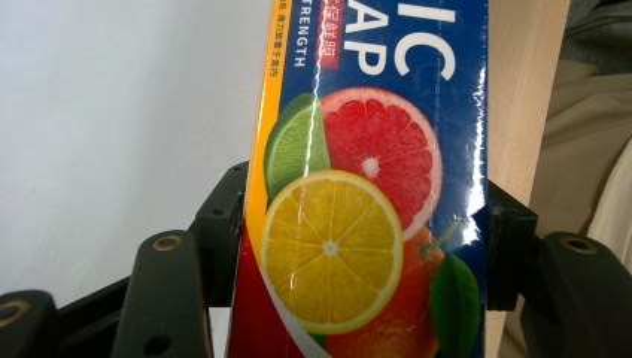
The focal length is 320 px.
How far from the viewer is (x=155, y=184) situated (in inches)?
7.31

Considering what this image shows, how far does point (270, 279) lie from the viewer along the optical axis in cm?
6.7

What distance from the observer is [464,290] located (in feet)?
0.217

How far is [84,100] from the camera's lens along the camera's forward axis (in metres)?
0.188

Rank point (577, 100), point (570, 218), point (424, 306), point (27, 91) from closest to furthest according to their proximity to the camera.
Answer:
point (424, 306) < point (27, 91) < point (570, 218) < point (577, 100)

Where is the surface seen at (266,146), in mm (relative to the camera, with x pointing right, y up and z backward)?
(-11, 7, -70)

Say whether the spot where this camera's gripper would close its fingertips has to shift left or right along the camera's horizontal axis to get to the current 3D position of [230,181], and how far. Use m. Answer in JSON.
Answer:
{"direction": "left", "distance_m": 0.034}

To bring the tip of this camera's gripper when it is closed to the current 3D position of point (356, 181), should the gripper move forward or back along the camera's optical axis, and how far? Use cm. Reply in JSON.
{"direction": "back", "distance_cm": 4.2}

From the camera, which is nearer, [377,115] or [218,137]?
[377,115]

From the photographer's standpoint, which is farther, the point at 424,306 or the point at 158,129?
the point at 158,129

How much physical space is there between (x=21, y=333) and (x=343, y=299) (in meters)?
0.054

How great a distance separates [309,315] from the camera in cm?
6.6

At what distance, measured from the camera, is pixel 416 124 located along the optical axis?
0.072 m

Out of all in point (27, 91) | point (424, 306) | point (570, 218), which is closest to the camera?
point (424, 306)

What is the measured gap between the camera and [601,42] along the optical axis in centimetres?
33.7

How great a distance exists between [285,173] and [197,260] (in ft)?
0.082

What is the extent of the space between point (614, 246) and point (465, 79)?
0.207 metres

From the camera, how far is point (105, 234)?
18.0 centimetres

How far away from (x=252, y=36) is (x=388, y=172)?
0.551 ft

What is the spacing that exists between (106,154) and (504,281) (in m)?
0.202

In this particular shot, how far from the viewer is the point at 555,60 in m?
0.241

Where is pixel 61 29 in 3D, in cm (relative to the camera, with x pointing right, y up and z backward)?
(-15.2, 9.0, -19.2)

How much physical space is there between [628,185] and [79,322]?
11.26 inches

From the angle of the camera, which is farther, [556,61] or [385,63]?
[556,61]

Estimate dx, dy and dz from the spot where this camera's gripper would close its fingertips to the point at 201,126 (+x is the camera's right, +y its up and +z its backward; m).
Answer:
(-0.078, 0.034, -0.081)

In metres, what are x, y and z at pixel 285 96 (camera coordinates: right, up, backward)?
(-0.007, 0.018, -0.071)

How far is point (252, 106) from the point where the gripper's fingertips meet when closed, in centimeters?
10.8
